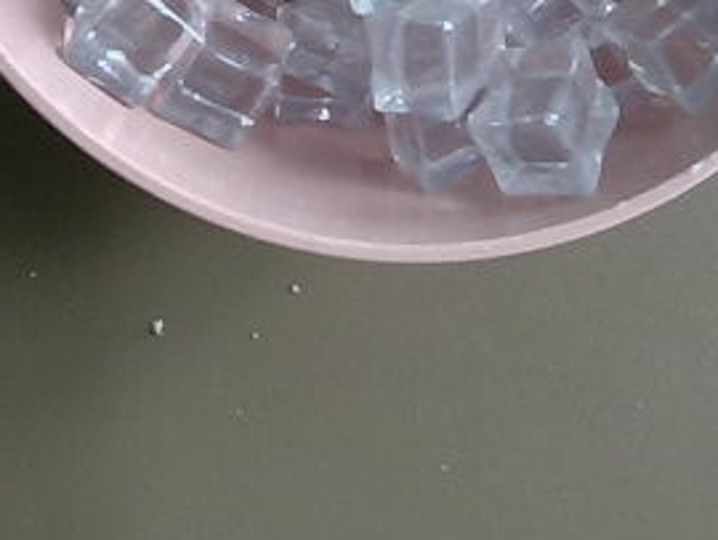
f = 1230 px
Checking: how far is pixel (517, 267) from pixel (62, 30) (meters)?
0.137

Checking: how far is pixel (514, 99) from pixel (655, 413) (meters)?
0.129

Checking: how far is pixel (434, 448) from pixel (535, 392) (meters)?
0.031

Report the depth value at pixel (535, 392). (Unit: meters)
0.332

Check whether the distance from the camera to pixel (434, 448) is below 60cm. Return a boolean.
true

